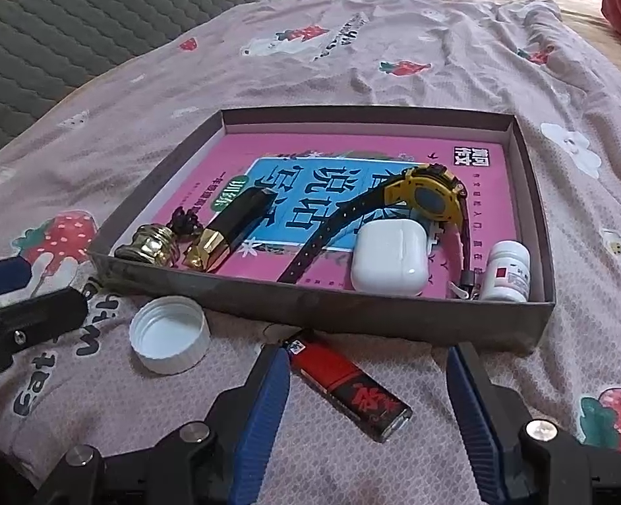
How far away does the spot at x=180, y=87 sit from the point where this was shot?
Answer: roughly 57 cm
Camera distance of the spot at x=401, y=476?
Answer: roughly 16 cm
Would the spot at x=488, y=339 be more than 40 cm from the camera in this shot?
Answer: no
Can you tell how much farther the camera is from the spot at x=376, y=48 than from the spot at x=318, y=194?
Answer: roughly 26 cm
